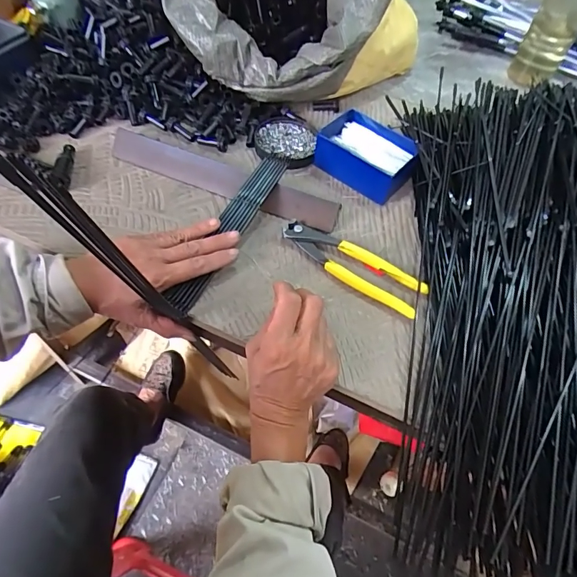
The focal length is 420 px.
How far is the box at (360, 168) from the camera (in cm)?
51.4
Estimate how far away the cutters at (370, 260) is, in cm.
43.9
